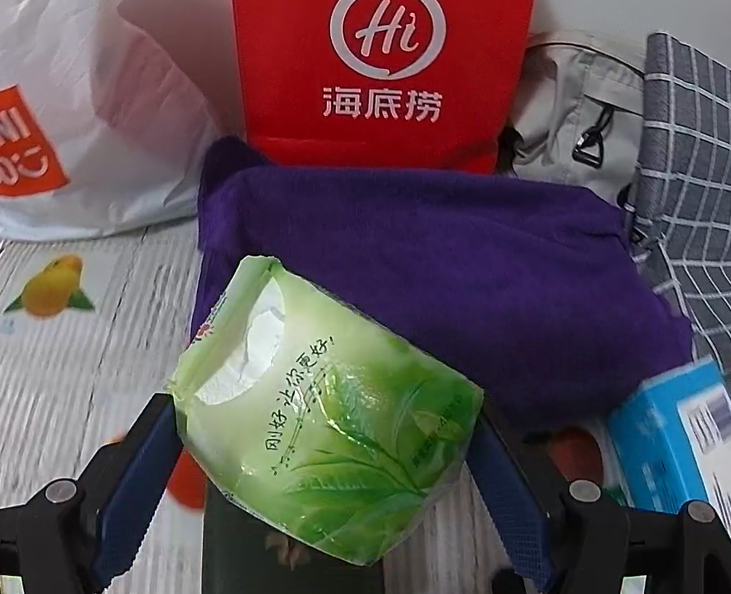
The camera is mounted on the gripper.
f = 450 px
Question: Find the depth of pixel x=103, y=236. (Unit: mm) A rough figure will do.
Answer: 330 mm.

Question: Estimate how far from the lens pixel x=131, y=413 is. (Unit: mm) A rough figure will do.
Answer: 252 mm.

Question: At what distance from the camera does pixel x=432, y=322 appear? (Unit: mm) A rough figure will do.
Answer: 316 mm.

Question: I need to know which of pixel x=335, y=375 and pixel x=655, y=206 is farther from the camera.
Answer: Pixel x=655, y=206.

Question: Depth estimate for pixel x=518, y=326, please. (Unit: mm) A rough figure will do.
Answer: 322 mm.

Question: Judging from the image, how far is pixel x=131, y=413 from pixel x=275, y=574? (Unit: mm) A rough figure will do.
Answer: 153 mm.

Question: I'm wondering how far pixel x=655, y=206 is from pixel x=518, y=326. (Unit: mm) A rough figure will do.
Answer: 173 mm.

